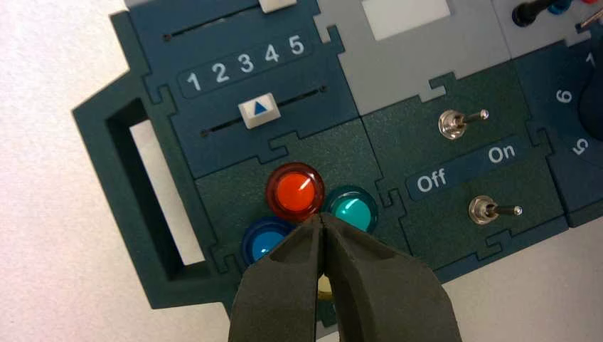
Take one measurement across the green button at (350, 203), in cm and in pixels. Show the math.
Real size ≈ 3.0 cm
Endpoints: (330, 192), (377, 218)
Size in the image = √((377 - 330)² + (218 - 192)²) = 54 px
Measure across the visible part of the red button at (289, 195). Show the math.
Real size ≈ 3.2 cm
Endpoints: (271, 209), (318, 174)
Size in the image = √((318 - 271)² + (209 - 174)²) = 59 px
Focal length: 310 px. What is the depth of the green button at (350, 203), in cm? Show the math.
Distance = focal length × real size / size in the image = 310 × 3.0 / 54 = 17.2 cm
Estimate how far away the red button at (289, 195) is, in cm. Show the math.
Distance = focal length × real size / size in the image = 310 × 3.2 / 59 = 16.8 cm
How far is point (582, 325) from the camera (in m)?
0.28
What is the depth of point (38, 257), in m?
0.24
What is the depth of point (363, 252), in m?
0.09
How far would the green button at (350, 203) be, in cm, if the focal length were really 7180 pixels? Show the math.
Distance = focal length × real size / size in the image = 7180 × 3.0 / 54 = 398.9 cm
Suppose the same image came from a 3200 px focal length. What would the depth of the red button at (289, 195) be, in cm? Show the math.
Distance = focal length × real size / size in the image = 3200 × 3.2 / 59 = 173.6 cm
